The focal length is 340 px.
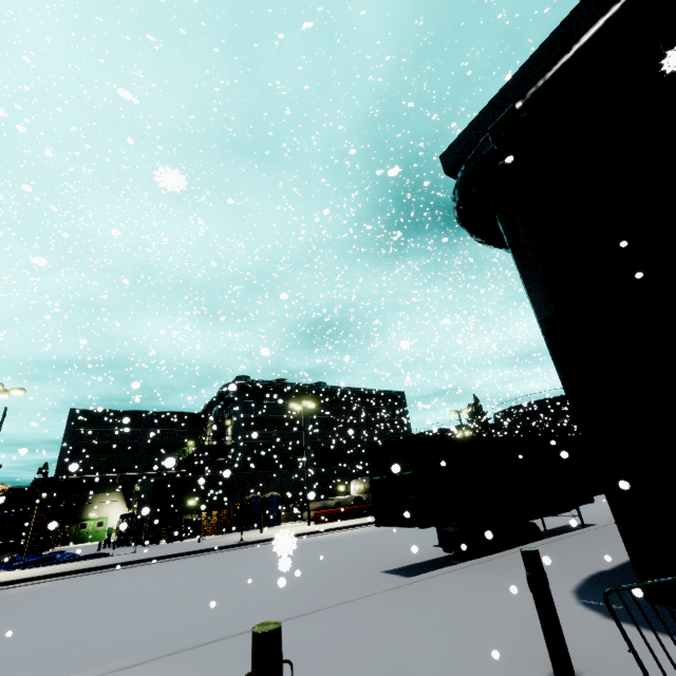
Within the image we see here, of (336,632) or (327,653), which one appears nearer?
(327,653)

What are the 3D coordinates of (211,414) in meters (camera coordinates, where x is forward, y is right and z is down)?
(46.56, -17.39, 10.55)

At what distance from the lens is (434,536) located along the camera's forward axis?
16406 mm

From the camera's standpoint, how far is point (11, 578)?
609 inches

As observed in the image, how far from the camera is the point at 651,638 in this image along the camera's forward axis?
416 cm

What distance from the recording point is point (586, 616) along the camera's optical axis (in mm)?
4977

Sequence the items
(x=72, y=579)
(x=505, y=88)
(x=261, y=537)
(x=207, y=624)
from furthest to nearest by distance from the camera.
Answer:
1. (x=261, y=537)
2. (x=72, y=579)
3. (x=505, y=88)
4. (x=207, y=624)

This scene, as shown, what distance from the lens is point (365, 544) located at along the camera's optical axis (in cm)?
1609

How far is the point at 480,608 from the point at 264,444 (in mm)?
33366

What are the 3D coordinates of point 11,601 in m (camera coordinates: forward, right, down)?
(11.80, -11.41, 9.20)

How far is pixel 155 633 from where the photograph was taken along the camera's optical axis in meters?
7.07

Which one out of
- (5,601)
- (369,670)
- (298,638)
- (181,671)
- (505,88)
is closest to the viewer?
(369,670)

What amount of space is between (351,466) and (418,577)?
112 ft

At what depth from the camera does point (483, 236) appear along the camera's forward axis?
384 inches

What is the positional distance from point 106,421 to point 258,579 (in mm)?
42382

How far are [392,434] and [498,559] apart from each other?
3785 centimetres

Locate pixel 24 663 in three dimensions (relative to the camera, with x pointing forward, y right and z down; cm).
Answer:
(621, -576, 599)

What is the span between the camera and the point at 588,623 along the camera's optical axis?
4.74 meters

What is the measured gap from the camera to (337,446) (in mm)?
41094

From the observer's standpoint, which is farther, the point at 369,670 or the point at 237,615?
the point at 237,615

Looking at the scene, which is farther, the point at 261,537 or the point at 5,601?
the point at 261,537

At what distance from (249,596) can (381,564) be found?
4.46 metres

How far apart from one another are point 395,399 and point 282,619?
4229 centimetres
